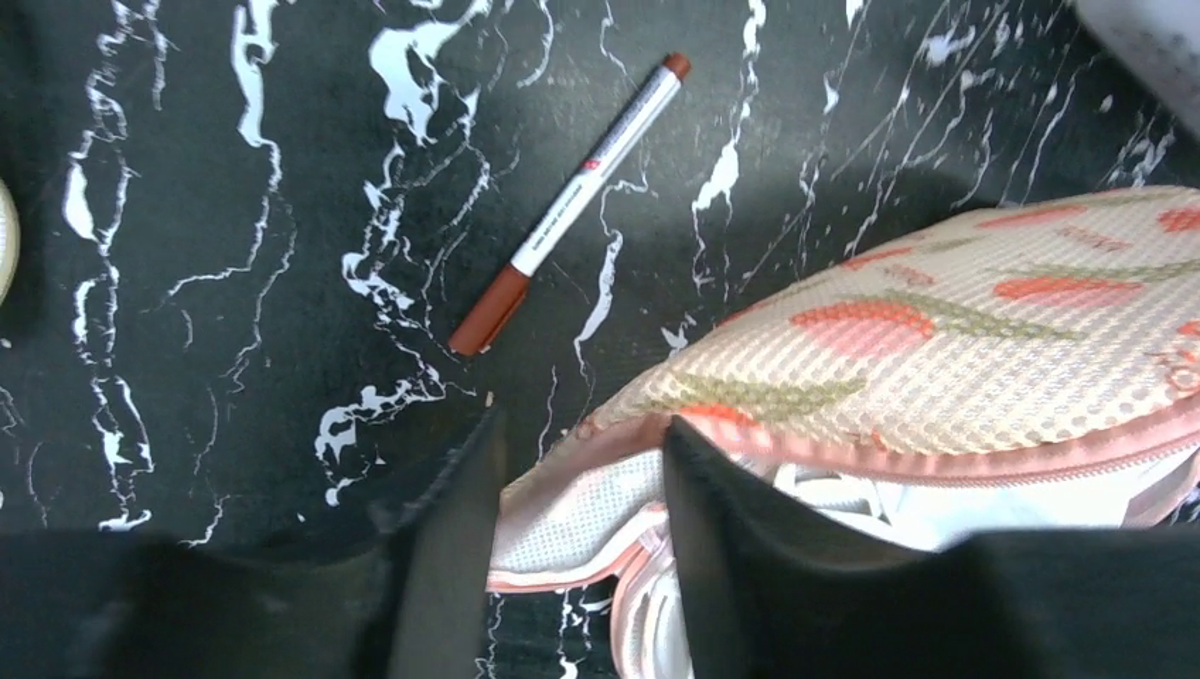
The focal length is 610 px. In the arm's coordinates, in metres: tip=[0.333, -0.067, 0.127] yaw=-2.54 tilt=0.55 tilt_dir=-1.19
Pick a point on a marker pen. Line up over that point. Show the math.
Marker pen: at (481, 326)
Where the gripper would land: (550, 302)
Gap right in the picture ≈ -0.028 m
Gap up in the picture ≈ -0.006 m
Picture right, in the arm's axes = (cos(yaw), sin(yaw)) = (cos(-2.54), sin(-2.54)) = (-0.824, -0.566)
Picture up, in the arm's axes = (-sin(yaw), cos(yaw)) = (0.566, -0.824)
Move = gap right × picture right + gap up × picture up = -0.028 × (-0.824, -0.566) + (-0.006) × (0.566, -0.824) = (0.020, 0.021) m
Goal = tip + move = (0.333, -0.067) + (0.020, 0.021) = (0.353, -0.046) m
Length of the move = √(0.020² + 0.021²) = 0.029 m
Lined up before moving (within 0.02 m)? 0.029 ≥ 0.02, so no
